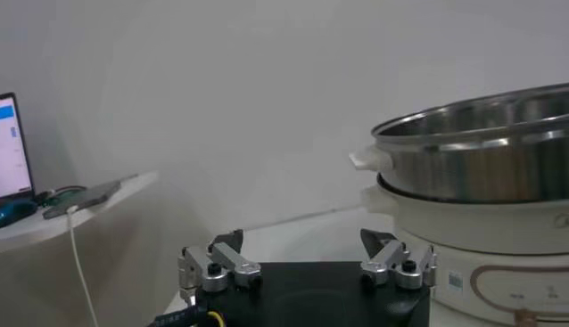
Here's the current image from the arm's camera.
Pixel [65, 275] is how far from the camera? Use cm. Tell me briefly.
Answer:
About 82.4 centimetres.
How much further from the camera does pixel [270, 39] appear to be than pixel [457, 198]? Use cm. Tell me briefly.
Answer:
38.4 centimetres, approximately.
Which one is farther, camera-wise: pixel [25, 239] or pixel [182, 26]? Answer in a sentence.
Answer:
I think pixel [182, 26].
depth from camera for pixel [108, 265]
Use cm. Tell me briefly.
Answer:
81.3 centimetres from the camera.
